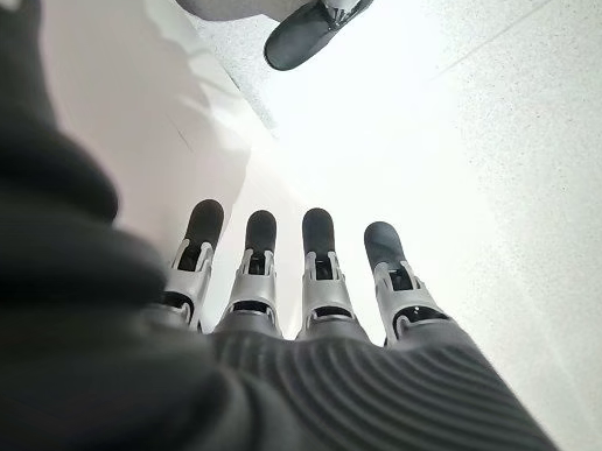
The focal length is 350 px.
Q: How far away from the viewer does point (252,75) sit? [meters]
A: 0.525
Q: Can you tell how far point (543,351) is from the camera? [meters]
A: 0.757
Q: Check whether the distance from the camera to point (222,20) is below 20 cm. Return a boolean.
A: false
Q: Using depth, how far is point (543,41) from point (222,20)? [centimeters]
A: 46.4
